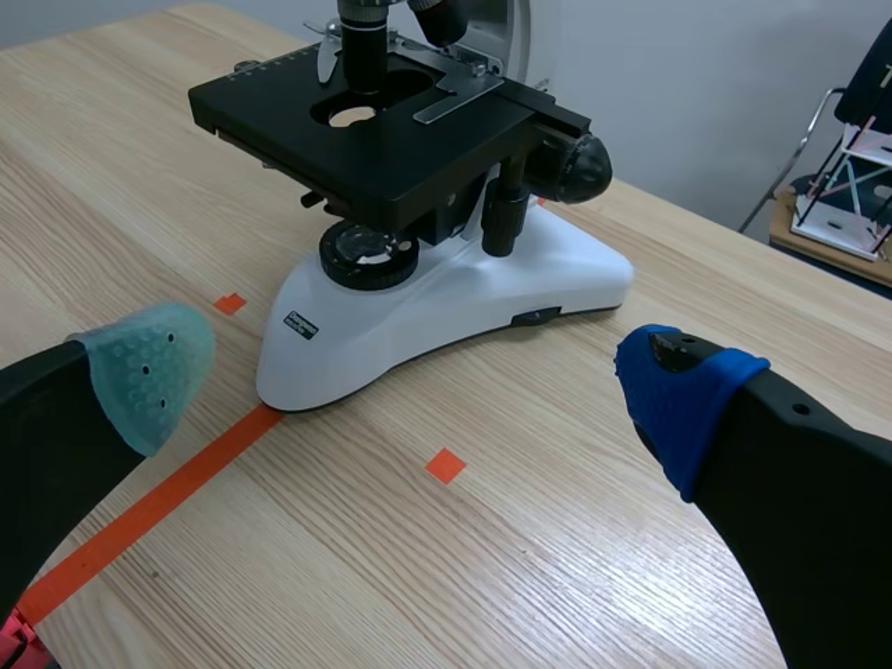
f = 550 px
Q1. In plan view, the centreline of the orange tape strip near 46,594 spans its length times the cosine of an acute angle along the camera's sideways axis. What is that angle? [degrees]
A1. Approximately 53 deg

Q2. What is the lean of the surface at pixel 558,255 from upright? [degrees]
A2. Approximately 71 deg

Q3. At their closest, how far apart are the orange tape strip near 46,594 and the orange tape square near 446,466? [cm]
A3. Approximately 10.4cm

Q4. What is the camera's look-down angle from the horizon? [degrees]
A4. Approximately 49 deg

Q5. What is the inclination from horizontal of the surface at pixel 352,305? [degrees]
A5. Approximately 22 deg

